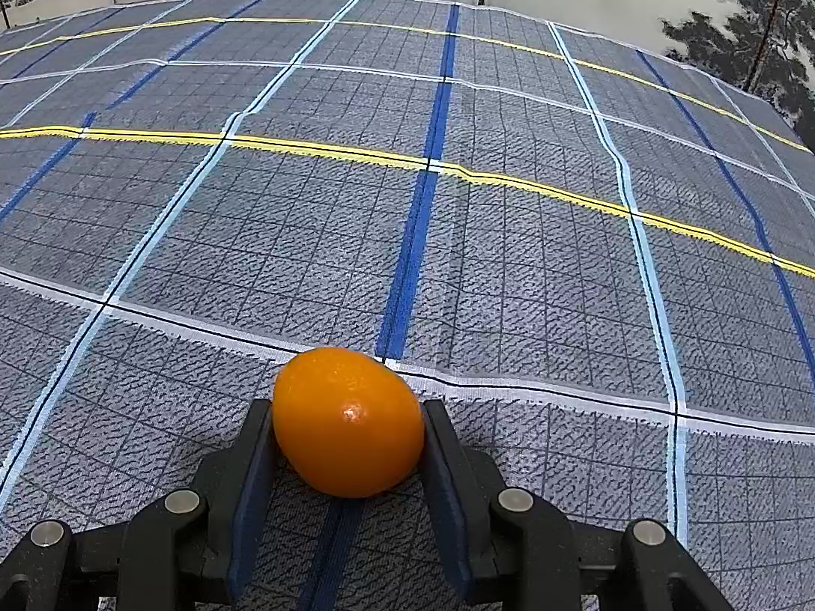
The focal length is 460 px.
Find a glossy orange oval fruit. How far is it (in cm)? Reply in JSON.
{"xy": [348, 421], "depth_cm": 9.4}
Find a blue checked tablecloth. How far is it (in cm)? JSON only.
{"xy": [498, 238], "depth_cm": 17.5}
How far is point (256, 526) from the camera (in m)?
0.081
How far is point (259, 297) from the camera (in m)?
0.157
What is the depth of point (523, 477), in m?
0.115
